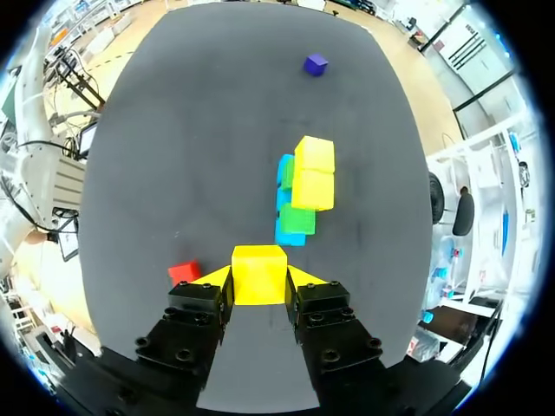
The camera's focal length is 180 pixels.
In this picture, how far from the camera is pixel (197, 272)?

It's about 0.197 m away.

I'd like the distance from the camera to the yellow cube at (258, 271).

It's about 0.095 m away.

Looking at this photo, would you say pixel (377, 223) is nearer to the camera than pixel (151, 276)? Return a boolean.

false

Which has the larger depth value, pixel (287, 70) or pixel (383, 297)?

Pixel (287, 70) is more distant.

